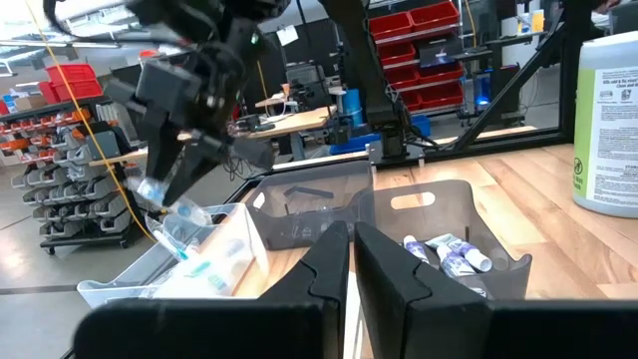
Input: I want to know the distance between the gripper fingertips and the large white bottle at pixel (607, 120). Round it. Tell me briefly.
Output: The large white bottle at pixel (607, 120) is located 0.43 metres from the end effector's fingertips.
